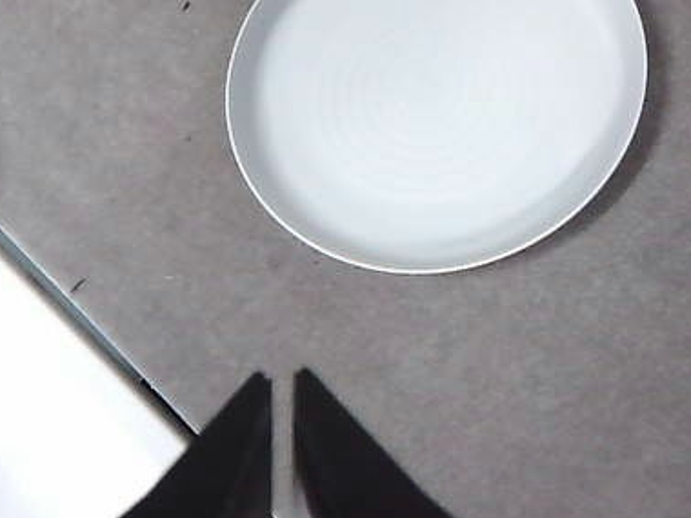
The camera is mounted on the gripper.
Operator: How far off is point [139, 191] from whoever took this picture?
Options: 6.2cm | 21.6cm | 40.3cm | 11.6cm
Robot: 40.3cm
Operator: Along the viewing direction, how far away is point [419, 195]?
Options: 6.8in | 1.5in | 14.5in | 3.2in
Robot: 14.5in
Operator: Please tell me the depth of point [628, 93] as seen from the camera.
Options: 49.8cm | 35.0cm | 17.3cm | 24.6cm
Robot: 35.0cm
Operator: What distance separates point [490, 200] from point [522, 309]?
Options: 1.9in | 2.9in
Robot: 1.9in
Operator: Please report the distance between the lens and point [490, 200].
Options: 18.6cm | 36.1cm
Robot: 36.1cm
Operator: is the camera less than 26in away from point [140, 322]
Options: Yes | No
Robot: Yes
